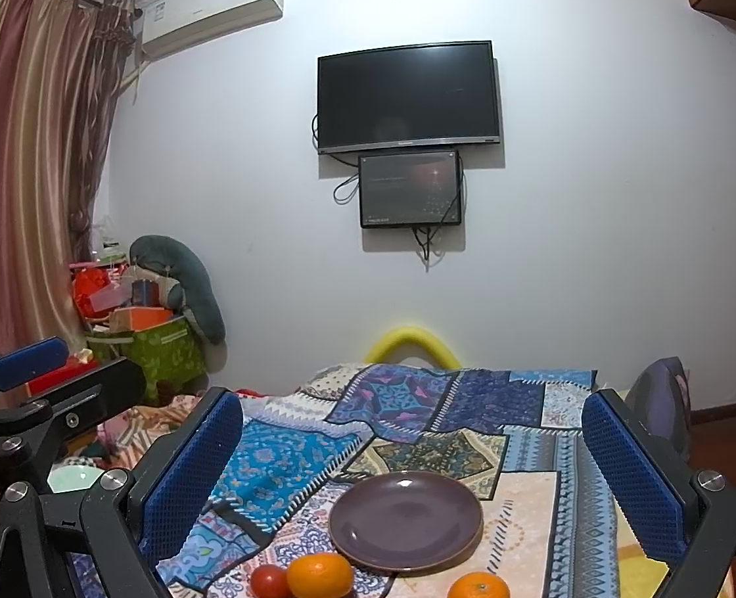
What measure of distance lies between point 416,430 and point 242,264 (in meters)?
1.298

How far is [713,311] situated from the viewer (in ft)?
4.291

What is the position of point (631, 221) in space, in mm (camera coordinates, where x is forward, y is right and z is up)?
(1354, 1041, 305)

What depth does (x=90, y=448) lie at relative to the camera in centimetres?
90.9

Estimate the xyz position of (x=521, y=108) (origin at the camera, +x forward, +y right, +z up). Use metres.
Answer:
(1.391, 0.590, 0.748)

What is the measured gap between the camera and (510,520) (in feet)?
1.474

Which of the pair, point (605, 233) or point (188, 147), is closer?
point (605, 233)

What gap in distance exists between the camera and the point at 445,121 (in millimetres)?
1412

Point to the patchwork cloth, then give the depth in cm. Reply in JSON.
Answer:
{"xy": [526, 502], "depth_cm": 47.5}

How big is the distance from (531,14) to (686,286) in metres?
1.339

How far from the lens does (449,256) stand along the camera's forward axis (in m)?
1.562

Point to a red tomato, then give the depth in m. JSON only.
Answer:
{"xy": [271, 583], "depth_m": 0.335}

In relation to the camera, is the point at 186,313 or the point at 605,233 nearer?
the point at 605,233

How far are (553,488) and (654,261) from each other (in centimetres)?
131.4

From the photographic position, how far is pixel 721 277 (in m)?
1.275

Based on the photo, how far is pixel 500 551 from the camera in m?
0.402

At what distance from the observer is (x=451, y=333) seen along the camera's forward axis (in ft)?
5.285

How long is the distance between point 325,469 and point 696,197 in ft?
5.645

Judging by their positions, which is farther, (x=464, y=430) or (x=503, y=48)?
(x=503, y=48)

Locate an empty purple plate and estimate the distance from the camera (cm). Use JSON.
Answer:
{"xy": [406, 522], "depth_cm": 47.2}
